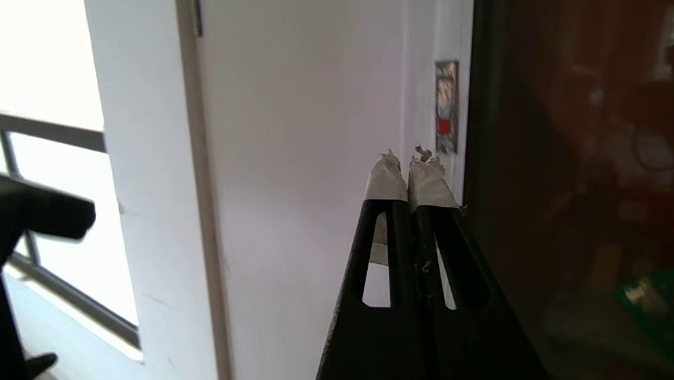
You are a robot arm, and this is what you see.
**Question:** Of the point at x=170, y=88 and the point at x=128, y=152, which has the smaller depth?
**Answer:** the point at x=170, y=88

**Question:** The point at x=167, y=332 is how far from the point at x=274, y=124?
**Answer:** 30.0 inches

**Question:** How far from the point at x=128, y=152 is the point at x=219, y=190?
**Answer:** 13.0 inches

